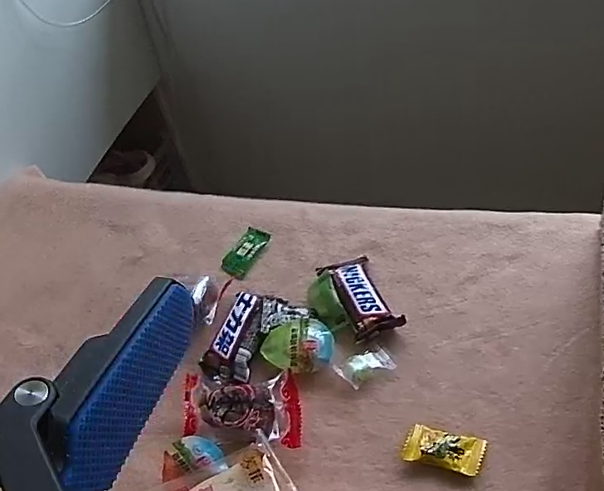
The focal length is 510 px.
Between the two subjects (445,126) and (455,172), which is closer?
(445,126)

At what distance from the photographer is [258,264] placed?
0.424 meters

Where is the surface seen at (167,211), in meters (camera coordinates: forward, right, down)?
(0.481, -0.130, -0.029)

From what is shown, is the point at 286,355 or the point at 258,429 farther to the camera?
the point at 286,355

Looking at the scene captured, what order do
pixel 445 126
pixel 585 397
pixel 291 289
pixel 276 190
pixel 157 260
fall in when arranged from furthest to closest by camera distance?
pixel 276 190 → pixel 445 126 → pixel 157 260 → pixel 291 289 → pixel 585 397

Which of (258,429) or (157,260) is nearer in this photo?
(258,429)

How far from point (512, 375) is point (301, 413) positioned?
0.142 metres

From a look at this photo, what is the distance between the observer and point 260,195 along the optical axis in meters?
1.106

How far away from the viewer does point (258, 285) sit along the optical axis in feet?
1.345

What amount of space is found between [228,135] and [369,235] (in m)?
0.644

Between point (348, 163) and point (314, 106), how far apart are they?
0.463 feet

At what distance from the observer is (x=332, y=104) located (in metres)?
0.874

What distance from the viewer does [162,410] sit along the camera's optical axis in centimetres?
35.2

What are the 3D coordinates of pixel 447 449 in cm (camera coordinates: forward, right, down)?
(29.0, 8.2, 12.9)

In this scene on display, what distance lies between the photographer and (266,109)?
91.9 cm

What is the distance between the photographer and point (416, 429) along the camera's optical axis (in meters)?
0.306

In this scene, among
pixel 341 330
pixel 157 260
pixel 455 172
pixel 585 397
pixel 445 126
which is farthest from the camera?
pixel 455 172

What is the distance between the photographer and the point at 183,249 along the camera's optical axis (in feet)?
1.473

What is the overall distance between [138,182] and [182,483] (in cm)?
71.8

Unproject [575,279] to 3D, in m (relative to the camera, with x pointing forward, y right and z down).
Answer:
(0.349, 0.203, 0.033)

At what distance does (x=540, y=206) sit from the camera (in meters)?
0.948

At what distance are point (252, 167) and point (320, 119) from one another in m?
0.209

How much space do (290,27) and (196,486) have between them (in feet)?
2.286
